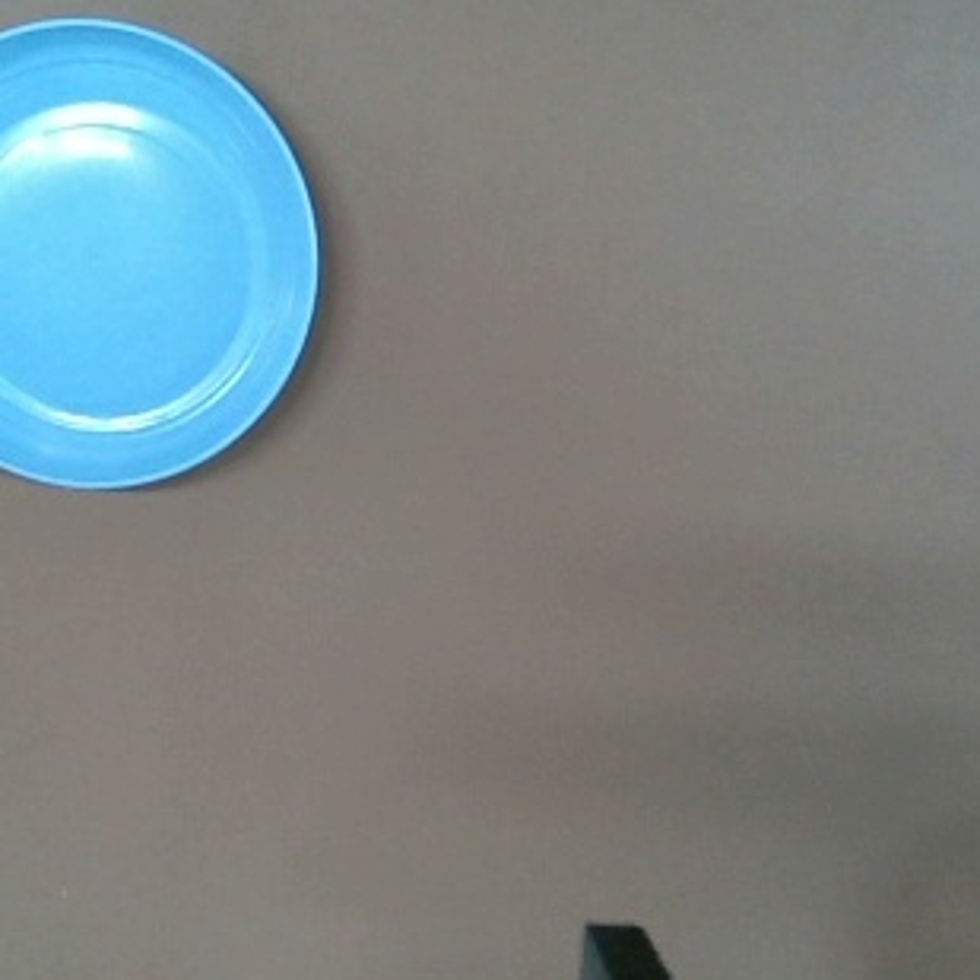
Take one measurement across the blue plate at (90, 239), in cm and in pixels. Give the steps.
Actual size ≈ 20.0 cm
Edge pixels: (88, 20), (88, 486)
Size in pixels = 486 - 20 = 466 px
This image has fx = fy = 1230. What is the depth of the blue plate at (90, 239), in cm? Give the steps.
Depth = focal length * actual size / size in pixels = 1230 * 20.0 / 466 = 52.8 cm
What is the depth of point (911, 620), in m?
0.569
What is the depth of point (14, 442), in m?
0.556
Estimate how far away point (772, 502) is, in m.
0.559
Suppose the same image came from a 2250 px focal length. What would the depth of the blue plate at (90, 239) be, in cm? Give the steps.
Depth = focal length * actual size / size in pixels = 2250 * 20.0 / 466 = 96.6 cm
